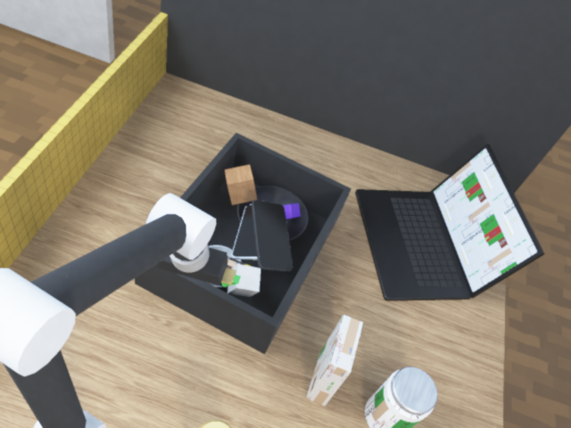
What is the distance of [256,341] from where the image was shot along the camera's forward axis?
101.1cm

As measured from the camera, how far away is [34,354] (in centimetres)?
42.8

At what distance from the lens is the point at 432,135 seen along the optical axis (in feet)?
4.581

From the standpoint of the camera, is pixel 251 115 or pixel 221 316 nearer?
pixel 221 316

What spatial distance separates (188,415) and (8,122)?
177.2 centimetres

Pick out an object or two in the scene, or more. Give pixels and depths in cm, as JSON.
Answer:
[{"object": "jar", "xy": [401, 399], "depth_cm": 87.7}, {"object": "phone", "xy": [271, 236], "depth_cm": 108.3}]

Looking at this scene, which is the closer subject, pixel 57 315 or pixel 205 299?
pixel 57 315

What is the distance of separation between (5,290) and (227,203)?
2.723 ft

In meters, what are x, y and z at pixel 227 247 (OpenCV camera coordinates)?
(-0.127, 0.072, 1.140)

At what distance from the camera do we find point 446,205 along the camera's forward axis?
4.402 feet

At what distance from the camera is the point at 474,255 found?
1231mm

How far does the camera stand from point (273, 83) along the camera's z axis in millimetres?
1423

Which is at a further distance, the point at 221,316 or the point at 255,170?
the point at 255,170

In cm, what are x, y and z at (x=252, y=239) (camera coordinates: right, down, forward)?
(-6.8, 5.3, 109.7)

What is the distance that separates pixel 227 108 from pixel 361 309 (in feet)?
2.226

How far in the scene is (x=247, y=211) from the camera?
3.799 ft

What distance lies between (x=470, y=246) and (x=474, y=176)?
0.174m

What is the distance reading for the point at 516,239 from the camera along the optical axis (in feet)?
3.764
